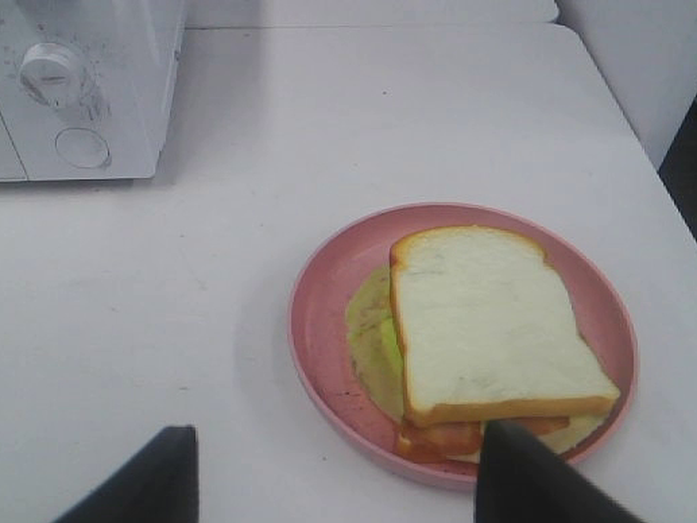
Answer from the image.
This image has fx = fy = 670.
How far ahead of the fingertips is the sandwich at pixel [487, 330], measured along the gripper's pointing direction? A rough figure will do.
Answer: ~0.24 meters
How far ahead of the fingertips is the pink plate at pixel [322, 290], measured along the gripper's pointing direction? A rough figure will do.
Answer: ~0.31 meters
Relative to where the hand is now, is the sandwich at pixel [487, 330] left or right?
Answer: right
